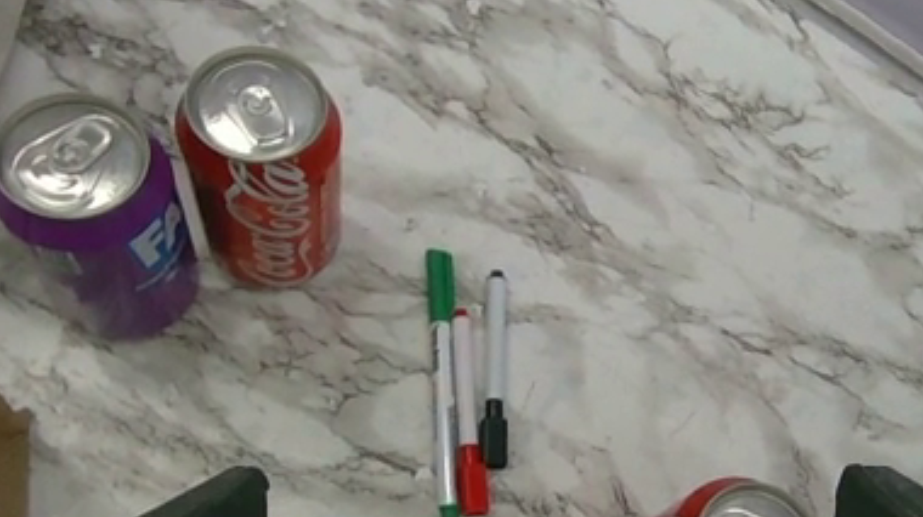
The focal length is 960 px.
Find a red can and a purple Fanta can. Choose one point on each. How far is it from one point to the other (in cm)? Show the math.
Red can: pixel (261, 129), depth ≈ 37.3 cm
Purple Fanta can: pixel (83, 188), depth ≈ 34.9 cm
Offset in the image plane ≈ 6.3 cm
Depth offset = 37.3 − 34.9 = 2.4 cm
Total distance = √(offset in the image plane² + depth offset²) = √(6.3² + 2.4²) = 6.7 cm
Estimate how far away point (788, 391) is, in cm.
52.5
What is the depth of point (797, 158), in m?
0.582
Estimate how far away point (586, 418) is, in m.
0.489
